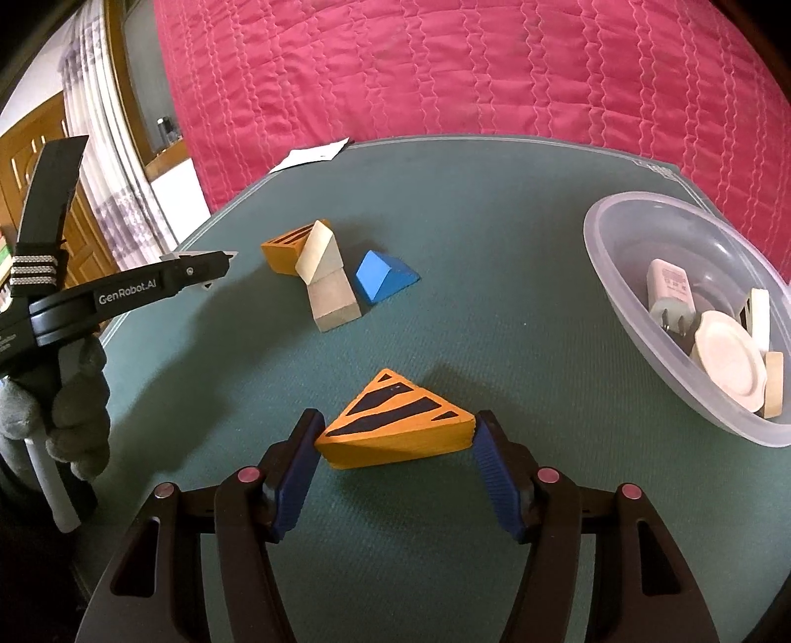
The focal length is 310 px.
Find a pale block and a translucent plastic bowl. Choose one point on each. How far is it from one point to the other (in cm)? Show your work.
Pale block: pixel (333, 302), depth ≈ 17.7 cm
Translucent plastic bowl: pixel (630, 228), depth ≈ 17.4 cm
Offset across the image ≈ 22.7 cm
Depth offset = 17.7 - 17.4 = 0.3 cm
Total distance = √(offset across the image² + depth offset²) = √(22.7² + 0.3²) = 22.7 cm
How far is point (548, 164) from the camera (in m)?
0.31
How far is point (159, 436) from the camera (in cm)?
14.8
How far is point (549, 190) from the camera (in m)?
0.26
